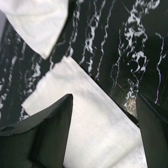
How far does the small towel located at x=92, y=138 lie from the point of view of this shot? Around 35.0 cm.
Must the jaws be moved left so they line up with the small towel located at x=92, y=138? Yep.
